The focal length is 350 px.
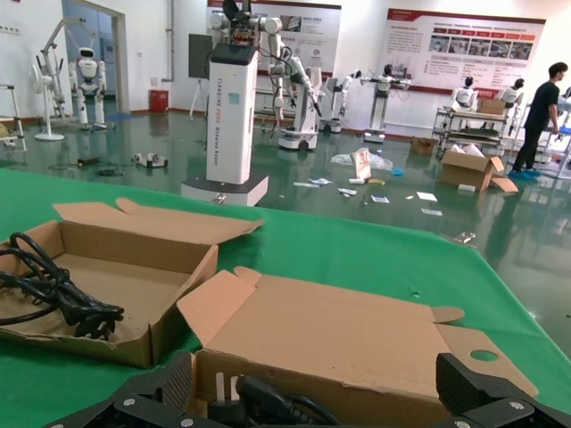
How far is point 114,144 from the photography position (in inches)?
190.87

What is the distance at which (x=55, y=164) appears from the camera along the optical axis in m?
3.700

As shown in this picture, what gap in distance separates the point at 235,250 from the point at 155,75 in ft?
23.035

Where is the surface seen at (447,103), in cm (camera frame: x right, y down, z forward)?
(289.1, -203.0, 627.6)

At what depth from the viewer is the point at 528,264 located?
2.535 m

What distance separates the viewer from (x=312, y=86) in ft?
18.545

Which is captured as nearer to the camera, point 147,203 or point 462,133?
point 147,203

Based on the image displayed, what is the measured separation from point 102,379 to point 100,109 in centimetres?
626.5

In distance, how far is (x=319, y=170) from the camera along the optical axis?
4542 mm

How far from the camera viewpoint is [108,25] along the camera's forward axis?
19.317ft

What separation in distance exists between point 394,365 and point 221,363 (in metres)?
0.155

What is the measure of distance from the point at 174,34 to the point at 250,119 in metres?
5.142

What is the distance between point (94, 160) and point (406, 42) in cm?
545.4

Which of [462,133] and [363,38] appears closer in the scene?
[462,133]

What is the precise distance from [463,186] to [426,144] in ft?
6.223

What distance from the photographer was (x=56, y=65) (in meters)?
4.916

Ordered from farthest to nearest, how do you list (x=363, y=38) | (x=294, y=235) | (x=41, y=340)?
(x=363, y=38) > (x=294, y=235) > (x=41, y=340)

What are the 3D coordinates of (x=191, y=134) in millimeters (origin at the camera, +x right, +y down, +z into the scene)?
(-1658, -1415, 6027)

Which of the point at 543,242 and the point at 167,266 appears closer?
the point at 167,266

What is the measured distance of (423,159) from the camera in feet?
19.948

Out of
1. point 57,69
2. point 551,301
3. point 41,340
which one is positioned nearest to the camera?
point 41,340

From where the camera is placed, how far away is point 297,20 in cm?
646.1

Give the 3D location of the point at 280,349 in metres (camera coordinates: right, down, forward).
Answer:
(-0.006, 0.120, 0.316)
